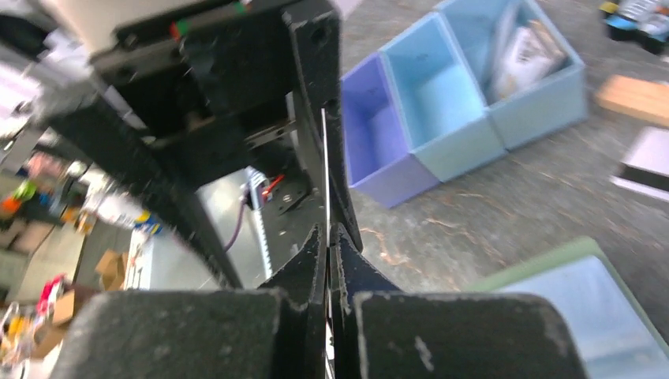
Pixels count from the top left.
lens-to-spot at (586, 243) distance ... 242 mm.
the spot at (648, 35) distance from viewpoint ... 285 mm.
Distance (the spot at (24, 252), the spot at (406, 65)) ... 4904 mm.
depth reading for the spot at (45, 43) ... 374 mm.
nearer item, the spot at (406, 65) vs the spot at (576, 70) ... The spot at (576, 70).
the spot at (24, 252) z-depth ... 3751 mm.
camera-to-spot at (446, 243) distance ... 343 mm.
